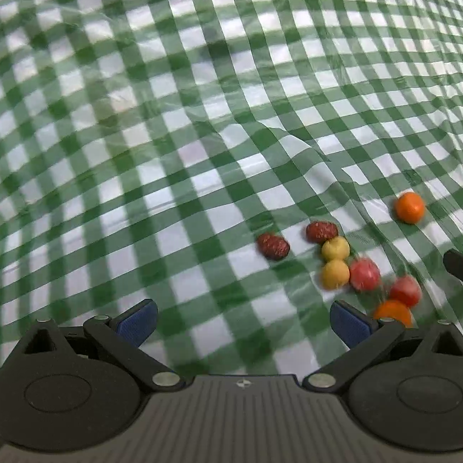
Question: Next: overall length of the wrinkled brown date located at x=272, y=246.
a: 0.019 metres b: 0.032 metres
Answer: b

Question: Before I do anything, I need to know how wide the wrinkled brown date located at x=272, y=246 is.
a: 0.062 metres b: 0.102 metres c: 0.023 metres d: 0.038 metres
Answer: c

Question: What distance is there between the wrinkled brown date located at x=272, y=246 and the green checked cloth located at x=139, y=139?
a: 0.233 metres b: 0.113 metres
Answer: a

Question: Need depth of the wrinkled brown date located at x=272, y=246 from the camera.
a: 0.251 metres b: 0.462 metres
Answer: a

